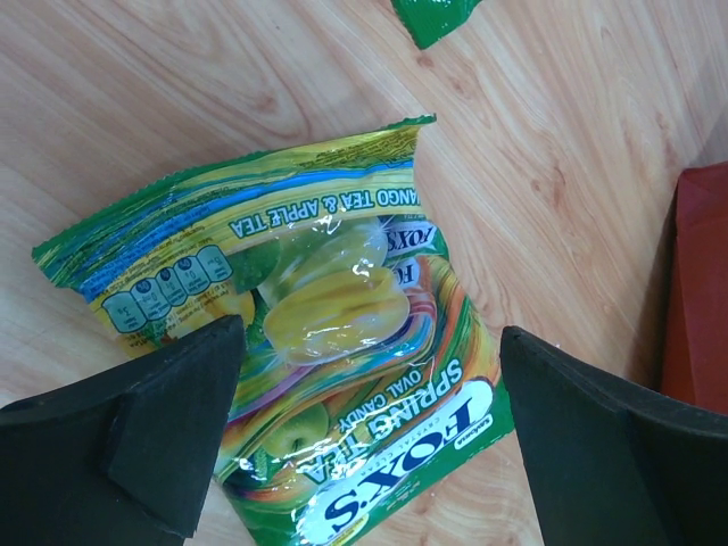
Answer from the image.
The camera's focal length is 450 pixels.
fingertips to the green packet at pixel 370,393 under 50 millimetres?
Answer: yep
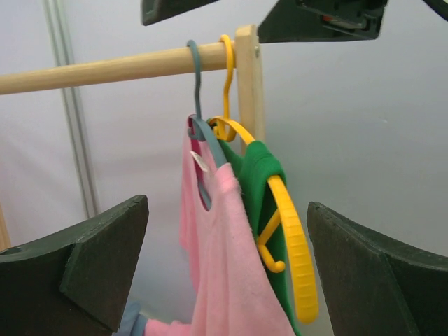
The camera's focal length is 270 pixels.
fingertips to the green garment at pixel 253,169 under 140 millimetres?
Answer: yep
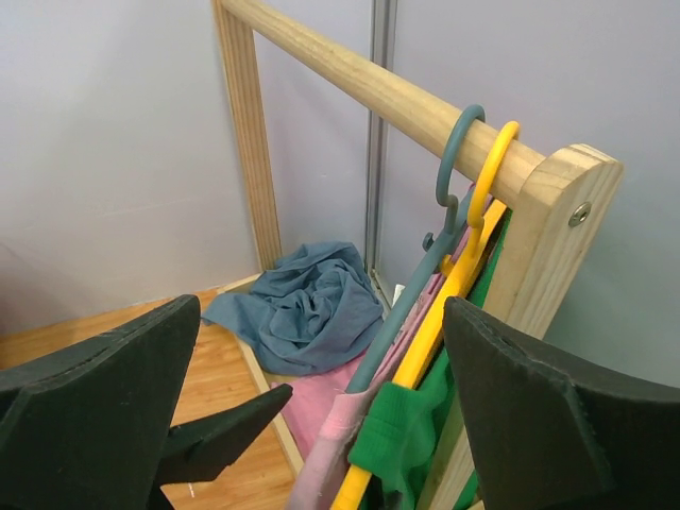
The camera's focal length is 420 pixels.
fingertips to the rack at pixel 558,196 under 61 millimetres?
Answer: nope
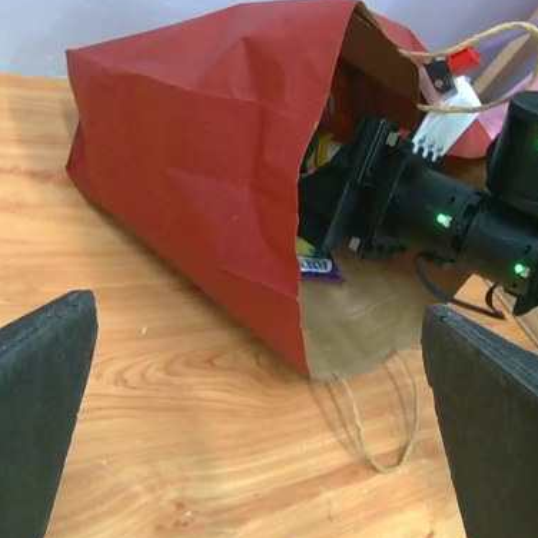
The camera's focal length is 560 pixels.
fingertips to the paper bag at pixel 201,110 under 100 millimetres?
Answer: nope
